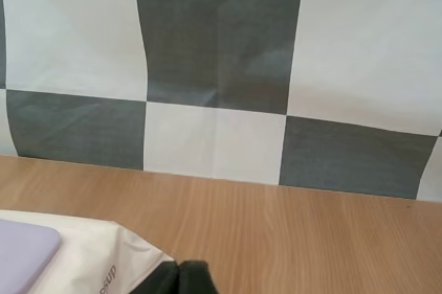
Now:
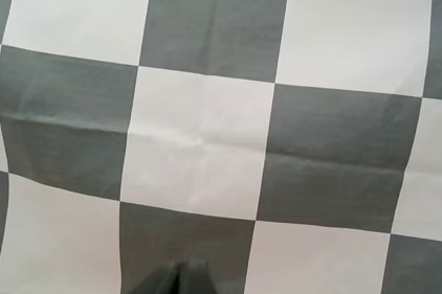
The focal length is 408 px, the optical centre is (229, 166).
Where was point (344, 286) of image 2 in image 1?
[417, 44]
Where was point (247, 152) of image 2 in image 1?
out of view
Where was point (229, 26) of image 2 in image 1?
out of view
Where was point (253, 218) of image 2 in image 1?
out of view
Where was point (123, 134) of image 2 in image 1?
out of view
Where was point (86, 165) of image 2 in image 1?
out of view
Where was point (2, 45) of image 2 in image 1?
out of view
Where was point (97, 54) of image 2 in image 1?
out of view
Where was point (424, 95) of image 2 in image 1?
out of view
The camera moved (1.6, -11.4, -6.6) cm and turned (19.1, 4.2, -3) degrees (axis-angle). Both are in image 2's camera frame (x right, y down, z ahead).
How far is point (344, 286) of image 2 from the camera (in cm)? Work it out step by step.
Match in image 1: (417, 44)
Lens distortion: small
With the camera's turn undone = (417, 44) rotated by (-19.1, -4.2, 3) degrees = (378, 193)
Parallax in y = 193 − 286 = -93 px
Pixels from centre = 193 − 166 = 27 px
Depth = (focal length × move down − pixels from centre × move ahead) / parallax = (408 × (-11.4) − 27 × (-6.6)) / (-93) = (-4651.2 − (-178.2)) / (-93) = -4473 / (-93) = 48.1 cm
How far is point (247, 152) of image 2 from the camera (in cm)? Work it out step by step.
Match in image 1: out of view, so can't triangulate
Estimated depth ≈ 44.9 cm
